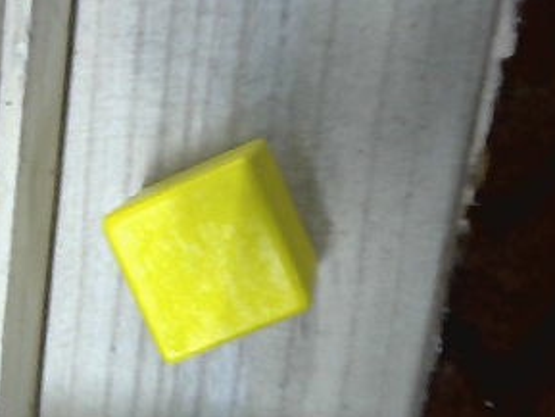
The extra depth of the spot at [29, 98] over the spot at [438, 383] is 4.8 centimetres.
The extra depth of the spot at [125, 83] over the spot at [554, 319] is 8.3 centimetres.
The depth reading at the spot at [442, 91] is 29.2 centimetres.
